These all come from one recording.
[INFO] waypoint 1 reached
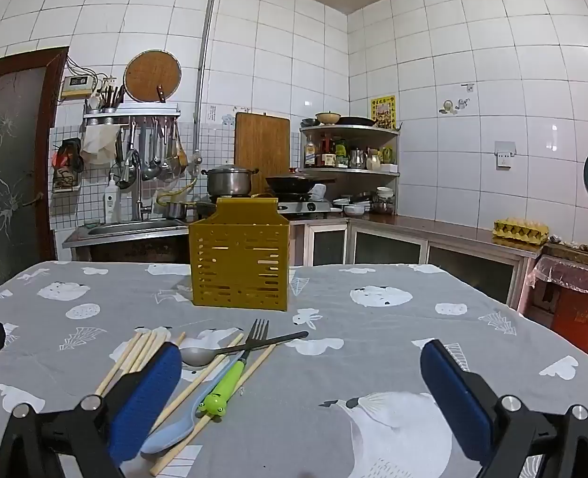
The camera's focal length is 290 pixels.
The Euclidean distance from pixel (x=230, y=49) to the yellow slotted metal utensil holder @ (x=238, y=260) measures 1.93 m.
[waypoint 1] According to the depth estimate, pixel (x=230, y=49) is 1.71 m from the camera.
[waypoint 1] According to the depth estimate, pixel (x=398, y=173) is 2.07 m from the camera.
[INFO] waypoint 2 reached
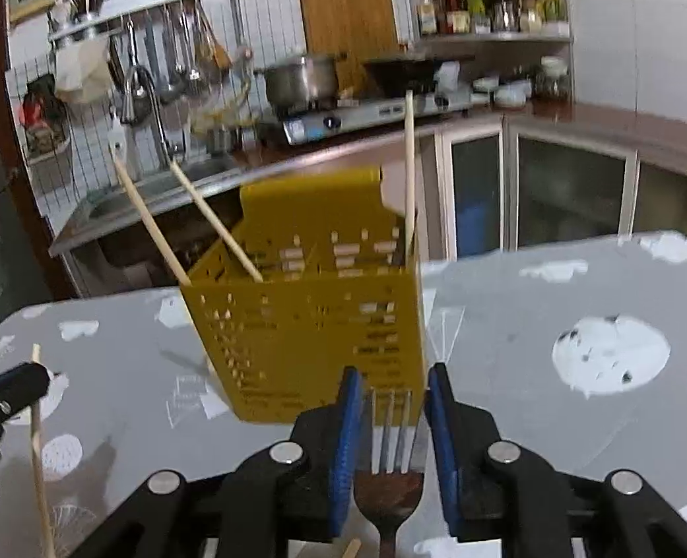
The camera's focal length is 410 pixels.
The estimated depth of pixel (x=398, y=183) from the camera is 1.33 m.
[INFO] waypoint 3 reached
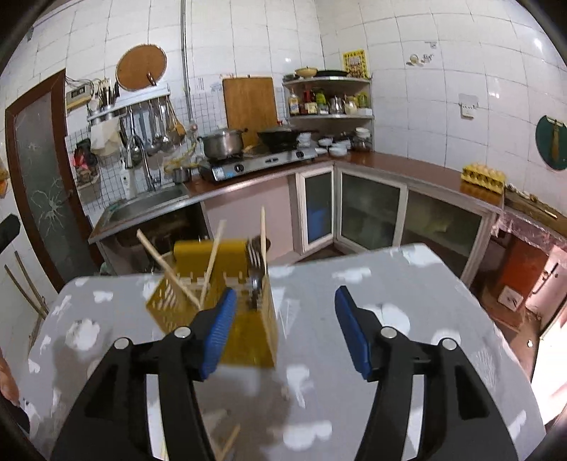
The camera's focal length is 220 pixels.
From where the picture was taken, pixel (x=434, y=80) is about 0.98 m away.
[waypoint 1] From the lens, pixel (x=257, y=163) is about 1.97 m away.
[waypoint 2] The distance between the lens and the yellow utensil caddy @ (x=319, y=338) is 0.25 m.
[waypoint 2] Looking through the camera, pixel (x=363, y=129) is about 1.23 m away.
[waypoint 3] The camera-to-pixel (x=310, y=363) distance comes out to 0.27 m.
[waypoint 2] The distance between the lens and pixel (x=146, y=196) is 1.06 m.
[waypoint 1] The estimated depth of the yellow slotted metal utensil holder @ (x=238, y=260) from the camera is 0.43 m.
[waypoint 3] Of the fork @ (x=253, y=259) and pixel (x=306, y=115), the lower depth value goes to the fork @ (x=253, y=259).
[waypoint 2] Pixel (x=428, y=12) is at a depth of 1.57 m.
